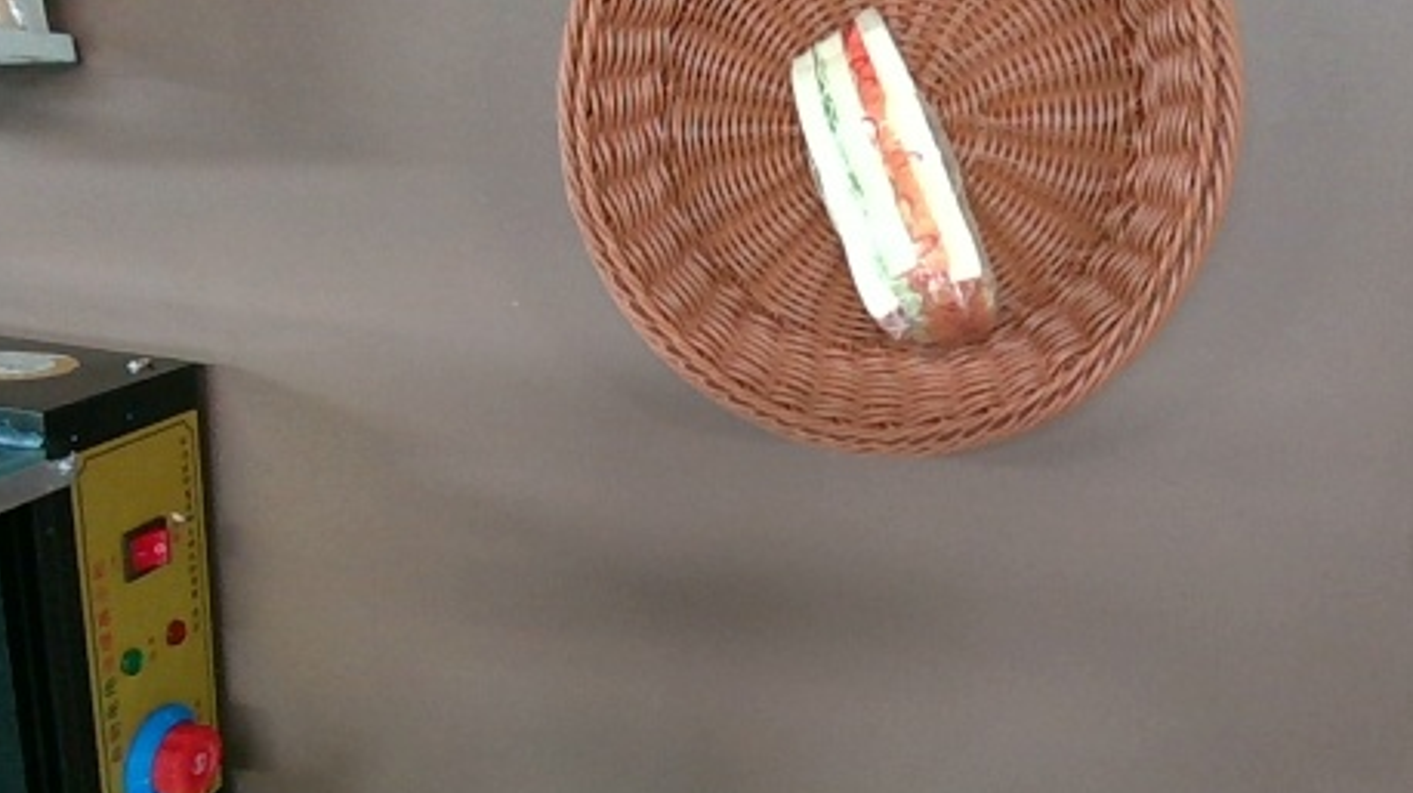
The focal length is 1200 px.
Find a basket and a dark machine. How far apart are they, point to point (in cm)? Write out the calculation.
Basket: at (680, 205), depth ≈ 57.1 cm
Dark machine: at (38, 661), depth ≈ 54.9 cm
Offset across the image ≈ 36.4 cm
Depth offset = 57.1 - 54.9 = 2.2 cm
Straight-line distance = √(offset across the image² + depth offset²) = √(36.4² + 2.2²) = 36.5 cm
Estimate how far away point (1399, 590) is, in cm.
60.5
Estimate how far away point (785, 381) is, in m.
0.567
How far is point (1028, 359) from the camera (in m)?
0.556
